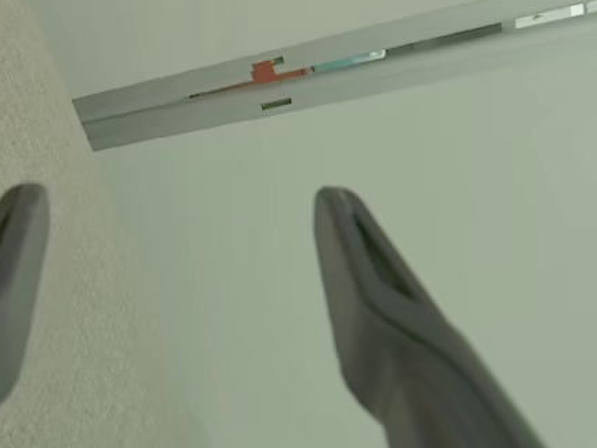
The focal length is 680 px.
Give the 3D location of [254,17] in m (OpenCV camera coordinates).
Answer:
(-0.046, -0.226, 0.727)

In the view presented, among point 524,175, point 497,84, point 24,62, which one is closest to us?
point 24,62

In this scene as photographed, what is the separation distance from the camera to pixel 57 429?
323 mm

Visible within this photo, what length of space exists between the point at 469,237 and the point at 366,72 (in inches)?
10.76

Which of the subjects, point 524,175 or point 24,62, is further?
point 524,175

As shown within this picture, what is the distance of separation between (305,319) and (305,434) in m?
0.250

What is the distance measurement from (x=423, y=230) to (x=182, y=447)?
47.7cm

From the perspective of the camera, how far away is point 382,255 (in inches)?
3.71

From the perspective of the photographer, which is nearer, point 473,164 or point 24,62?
point 24,62

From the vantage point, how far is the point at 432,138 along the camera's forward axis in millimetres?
834

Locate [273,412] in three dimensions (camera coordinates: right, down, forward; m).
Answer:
(-0.041, 0.294, 1.097)

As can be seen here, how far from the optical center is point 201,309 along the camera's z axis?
963 mm

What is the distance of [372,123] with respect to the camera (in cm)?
81.6

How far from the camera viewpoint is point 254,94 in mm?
783

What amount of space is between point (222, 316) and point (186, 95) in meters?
0.345

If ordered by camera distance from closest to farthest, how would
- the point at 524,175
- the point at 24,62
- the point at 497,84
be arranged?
the point at 24,62 → the point at 497,84 → the point at 524,175

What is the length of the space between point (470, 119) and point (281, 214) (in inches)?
9.77

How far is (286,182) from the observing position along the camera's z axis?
853mm

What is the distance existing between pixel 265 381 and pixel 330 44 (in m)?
0.536

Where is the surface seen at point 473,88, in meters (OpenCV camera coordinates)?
(0.193, -0.154, 0.802)

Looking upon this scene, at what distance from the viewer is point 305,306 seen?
3.176 feet

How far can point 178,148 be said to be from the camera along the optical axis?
812 millimetres
